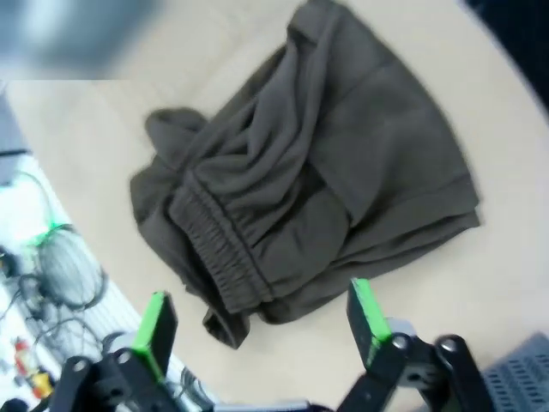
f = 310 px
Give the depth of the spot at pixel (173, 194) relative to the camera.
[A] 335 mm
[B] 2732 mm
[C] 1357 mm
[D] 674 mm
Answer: A
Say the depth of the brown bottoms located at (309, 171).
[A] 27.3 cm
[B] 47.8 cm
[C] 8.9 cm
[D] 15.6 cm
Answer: A
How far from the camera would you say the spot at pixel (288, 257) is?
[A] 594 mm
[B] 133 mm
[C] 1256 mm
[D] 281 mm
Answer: D
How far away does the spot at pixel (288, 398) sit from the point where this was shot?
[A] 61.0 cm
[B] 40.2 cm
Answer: B
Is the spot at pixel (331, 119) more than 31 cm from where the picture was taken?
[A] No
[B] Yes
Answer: A
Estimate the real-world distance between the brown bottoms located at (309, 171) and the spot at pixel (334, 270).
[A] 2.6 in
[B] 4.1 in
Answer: B
